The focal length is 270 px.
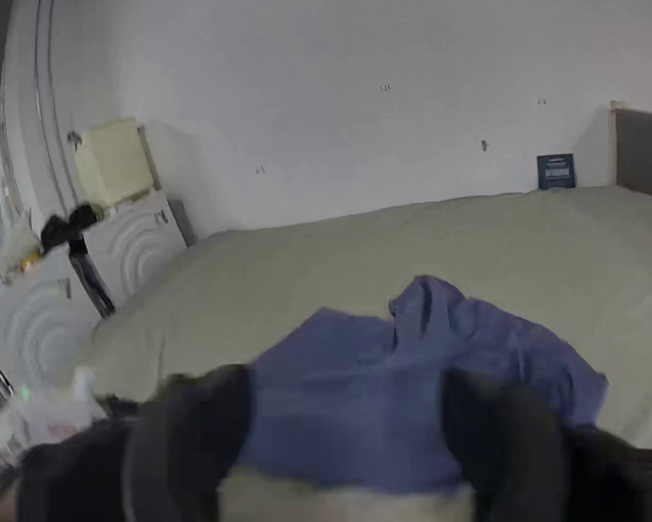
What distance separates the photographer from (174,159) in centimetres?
132.4

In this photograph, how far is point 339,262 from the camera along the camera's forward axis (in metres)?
0.721

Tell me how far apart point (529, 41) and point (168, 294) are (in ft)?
5.302

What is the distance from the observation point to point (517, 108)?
0.722 metres

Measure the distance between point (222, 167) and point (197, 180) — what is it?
21.2cm

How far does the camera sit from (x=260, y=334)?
53.7 cm

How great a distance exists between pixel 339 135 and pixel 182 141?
88.6cm

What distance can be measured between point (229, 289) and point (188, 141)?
973 mm

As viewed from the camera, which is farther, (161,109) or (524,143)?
(161,109)

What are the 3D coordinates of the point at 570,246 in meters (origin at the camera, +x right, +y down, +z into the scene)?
(0.549, -0.026, 0.441)

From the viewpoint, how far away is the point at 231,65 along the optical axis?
3.169ft

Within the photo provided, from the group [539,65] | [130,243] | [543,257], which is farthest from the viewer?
[130,243]

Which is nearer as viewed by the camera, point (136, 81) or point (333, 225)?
point (333, 225)

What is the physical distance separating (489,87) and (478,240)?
0.628 meters

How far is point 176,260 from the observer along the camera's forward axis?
47.70 inches

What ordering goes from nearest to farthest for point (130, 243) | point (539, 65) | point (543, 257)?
1. point (543, 257)
2. point (539, 65)
3. point (130, 243)

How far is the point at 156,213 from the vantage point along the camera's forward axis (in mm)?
1258

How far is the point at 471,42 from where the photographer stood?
2.159 feet

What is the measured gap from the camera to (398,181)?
3.343 feet

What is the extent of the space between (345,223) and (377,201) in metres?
0.201

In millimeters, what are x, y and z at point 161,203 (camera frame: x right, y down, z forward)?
(-904, -302, 1290)

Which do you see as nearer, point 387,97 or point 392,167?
point 387,97

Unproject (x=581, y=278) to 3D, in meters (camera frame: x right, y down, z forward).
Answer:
(0.477, 0.040, 0.354)
